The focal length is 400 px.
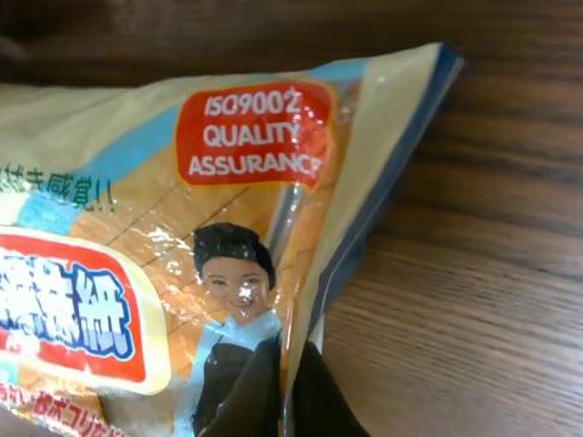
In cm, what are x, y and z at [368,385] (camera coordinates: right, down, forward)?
(2.2, 4.7, 11.1)

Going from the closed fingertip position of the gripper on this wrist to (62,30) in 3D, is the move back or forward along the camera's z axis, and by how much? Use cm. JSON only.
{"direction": "forward", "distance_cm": 2.2}

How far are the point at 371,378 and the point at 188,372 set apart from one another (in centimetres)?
4.9

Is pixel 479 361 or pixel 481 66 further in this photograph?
pixel 479 361

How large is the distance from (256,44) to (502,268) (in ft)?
0.242

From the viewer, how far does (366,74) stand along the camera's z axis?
0.074 meters

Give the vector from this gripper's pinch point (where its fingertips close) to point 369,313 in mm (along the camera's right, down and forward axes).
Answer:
(22, -10, 8)

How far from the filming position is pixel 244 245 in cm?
8.3

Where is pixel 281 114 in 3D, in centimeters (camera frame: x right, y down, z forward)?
(-0.2, -2.0, 7.5)

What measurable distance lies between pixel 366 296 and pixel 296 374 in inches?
1.26

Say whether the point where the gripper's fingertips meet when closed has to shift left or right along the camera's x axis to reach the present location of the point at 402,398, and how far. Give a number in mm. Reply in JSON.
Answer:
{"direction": "right", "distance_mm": 32}

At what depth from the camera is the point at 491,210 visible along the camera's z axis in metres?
0.081

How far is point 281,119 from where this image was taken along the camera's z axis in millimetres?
75

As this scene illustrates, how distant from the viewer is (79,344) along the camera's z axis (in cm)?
10.7

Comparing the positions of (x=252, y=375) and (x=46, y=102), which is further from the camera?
(x=46, y=102)

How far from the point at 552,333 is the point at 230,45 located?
0.097m

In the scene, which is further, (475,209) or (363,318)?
(363,318)

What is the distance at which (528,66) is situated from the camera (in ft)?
0.229

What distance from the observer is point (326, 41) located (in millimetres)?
84

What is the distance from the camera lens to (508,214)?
0.080m

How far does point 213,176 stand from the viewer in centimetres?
8.1

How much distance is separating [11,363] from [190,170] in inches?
3.64

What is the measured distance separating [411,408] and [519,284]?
0.047m

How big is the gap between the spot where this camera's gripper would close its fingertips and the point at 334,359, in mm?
24

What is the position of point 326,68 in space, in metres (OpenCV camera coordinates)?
(0.007, -0.029, 0.077)
